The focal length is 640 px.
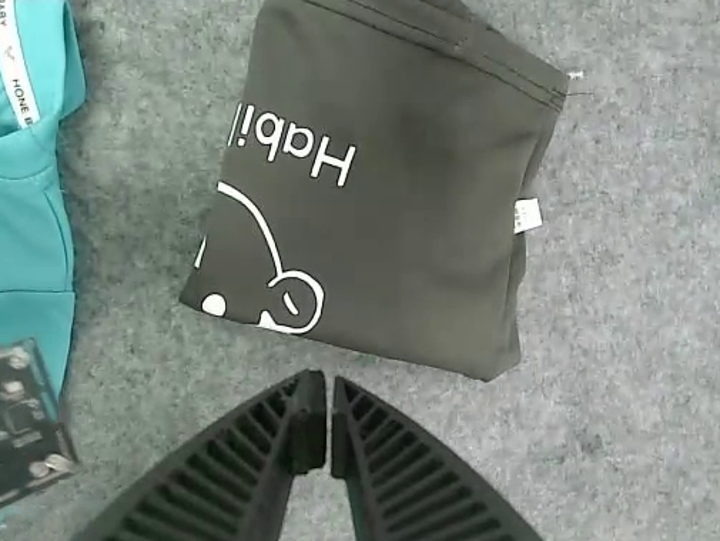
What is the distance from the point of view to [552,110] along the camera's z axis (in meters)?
0.317

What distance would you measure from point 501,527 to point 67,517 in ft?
0.799

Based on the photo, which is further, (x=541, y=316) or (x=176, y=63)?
(x=541, y=316)

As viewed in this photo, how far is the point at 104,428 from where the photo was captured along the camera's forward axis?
0.279 m

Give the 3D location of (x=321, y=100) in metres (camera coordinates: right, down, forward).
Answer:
(-0.017, -0.075, 0.287)

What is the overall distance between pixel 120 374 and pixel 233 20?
0.551 ft

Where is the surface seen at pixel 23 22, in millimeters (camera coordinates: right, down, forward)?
(-134, -99, 261)

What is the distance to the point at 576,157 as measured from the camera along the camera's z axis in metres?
0.345

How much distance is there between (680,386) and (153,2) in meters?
0.334

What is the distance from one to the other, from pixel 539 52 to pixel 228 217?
18.8 centimetres

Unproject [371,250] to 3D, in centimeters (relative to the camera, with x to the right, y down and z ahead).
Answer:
(0.5, -0.9, 29.5)

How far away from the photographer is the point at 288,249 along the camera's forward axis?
286mm

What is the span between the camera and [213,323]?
0.960 feet

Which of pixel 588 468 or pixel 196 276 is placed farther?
pixel 588 468

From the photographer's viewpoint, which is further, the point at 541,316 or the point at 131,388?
the point at 541,316

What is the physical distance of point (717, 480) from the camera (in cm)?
36.0

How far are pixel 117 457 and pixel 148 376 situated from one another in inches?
1.45

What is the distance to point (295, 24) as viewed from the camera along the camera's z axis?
27.7 centimetres

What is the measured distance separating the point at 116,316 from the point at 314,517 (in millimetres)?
129

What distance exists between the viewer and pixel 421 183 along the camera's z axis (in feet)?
0.990

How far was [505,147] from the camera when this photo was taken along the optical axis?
30.7 cm
